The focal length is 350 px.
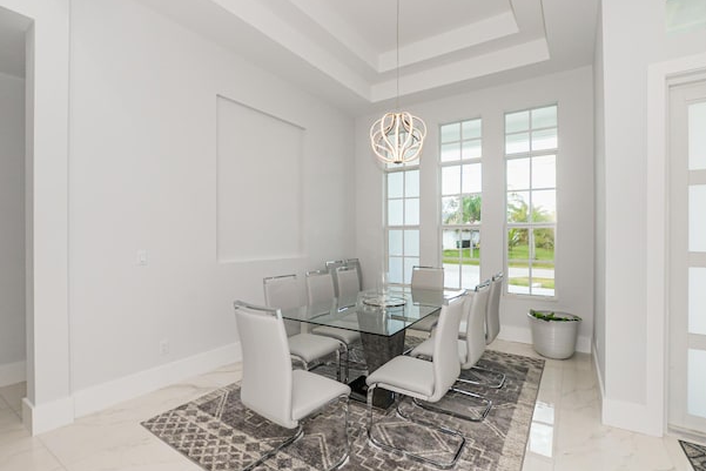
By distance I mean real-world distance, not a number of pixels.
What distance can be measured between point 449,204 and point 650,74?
9.10 ft

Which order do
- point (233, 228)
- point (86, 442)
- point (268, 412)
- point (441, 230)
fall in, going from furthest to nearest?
point (441, 230), point (233, 228), point (86, 442), point (268, 412)

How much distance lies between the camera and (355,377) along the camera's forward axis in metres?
3.20

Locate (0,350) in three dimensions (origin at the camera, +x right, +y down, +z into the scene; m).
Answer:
(-3.15, 1.03, 3.11)

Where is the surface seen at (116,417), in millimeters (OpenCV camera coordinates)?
(-1686, 1299, 2494)

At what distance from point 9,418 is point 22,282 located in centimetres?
136

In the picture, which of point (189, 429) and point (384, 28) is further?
point (384, 28)

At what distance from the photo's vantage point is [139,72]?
2.91m

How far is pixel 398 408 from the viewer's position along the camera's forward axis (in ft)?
8.69

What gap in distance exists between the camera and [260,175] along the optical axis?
4.05m

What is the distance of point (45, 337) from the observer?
234 cm

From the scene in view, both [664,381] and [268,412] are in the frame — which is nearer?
[268,412]

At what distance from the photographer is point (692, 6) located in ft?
7.38

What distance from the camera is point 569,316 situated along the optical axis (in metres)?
3.91

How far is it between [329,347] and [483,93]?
3758mm

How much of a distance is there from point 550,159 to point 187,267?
420 cm

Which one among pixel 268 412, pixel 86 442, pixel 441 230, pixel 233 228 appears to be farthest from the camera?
pixel 441 230

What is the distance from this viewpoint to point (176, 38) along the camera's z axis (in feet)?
10.4

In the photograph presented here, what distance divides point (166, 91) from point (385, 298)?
106 inches

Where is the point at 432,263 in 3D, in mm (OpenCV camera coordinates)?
(1121, 396, 4989)

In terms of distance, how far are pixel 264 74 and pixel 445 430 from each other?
3.90 metres

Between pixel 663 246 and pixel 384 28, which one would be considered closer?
pixel 663 246

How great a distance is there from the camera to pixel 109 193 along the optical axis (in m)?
2.72
